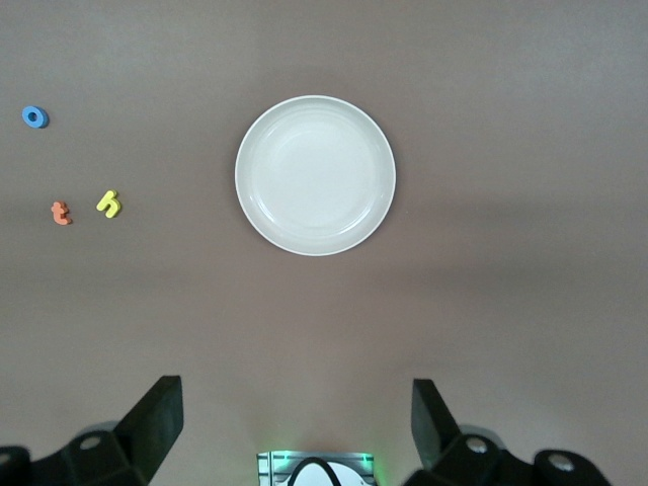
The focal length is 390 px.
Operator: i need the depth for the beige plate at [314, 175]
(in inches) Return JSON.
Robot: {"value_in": 19.8}
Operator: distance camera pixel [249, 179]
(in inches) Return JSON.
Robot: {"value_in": 19.6}
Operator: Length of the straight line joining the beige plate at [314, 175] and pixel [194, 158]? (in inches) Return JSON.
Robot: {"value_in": 6.1}
